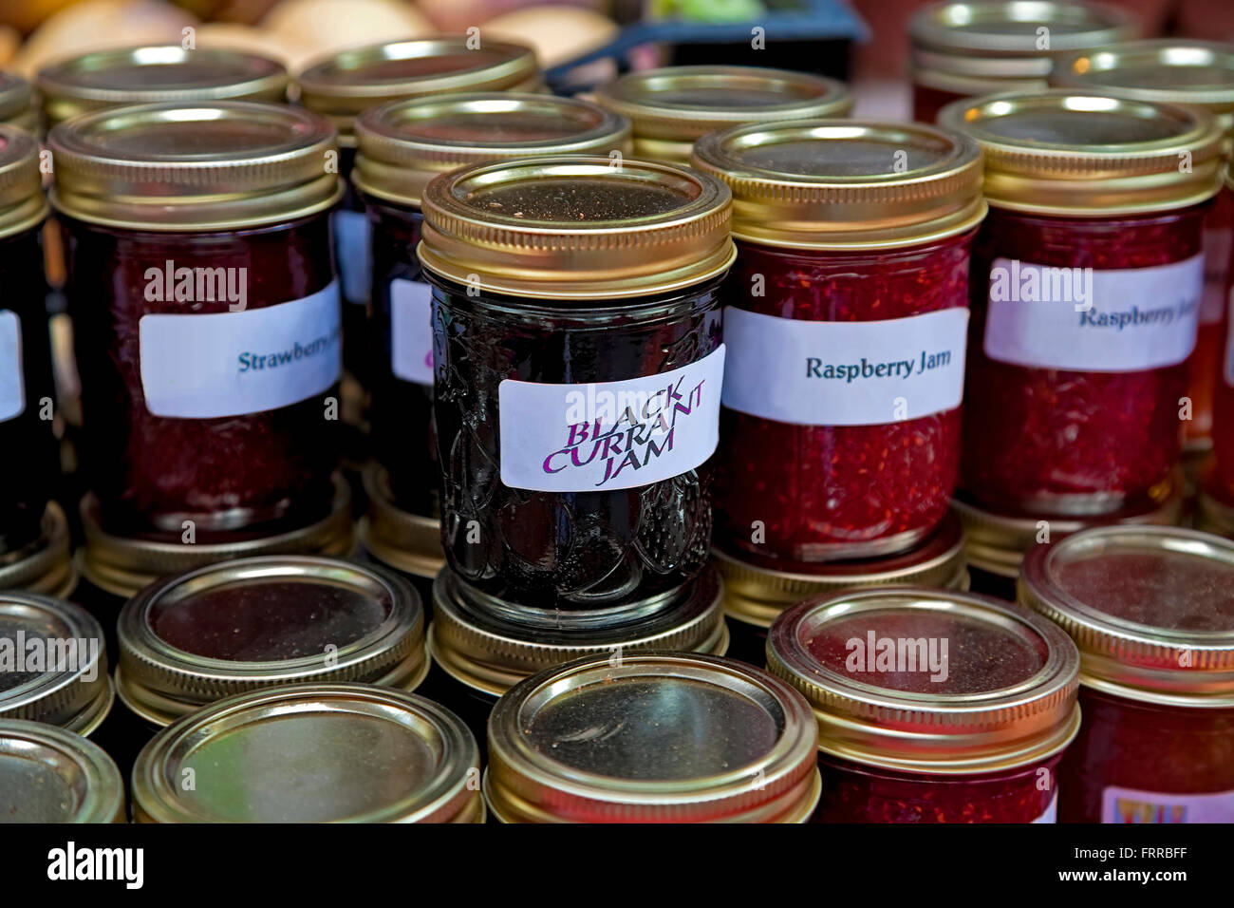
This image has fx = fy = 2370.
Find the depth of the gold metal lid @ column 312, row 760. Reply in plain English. The gold metal lid @ column 312, row 760 sits about 52.2 centimeters away.
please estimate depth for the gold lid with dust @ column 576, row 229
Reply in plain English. Around 52.3 centimeters.
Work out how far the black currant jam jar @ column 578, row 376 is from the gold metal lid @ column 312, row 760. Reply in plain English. About 10.4 centimeters apart.
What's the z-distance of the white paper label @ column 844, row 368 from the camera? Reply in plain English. That's 57.9 centimeters.
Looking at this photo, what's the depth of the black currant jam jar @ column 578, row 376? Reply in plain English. About 53.4 centimeters from the camera.
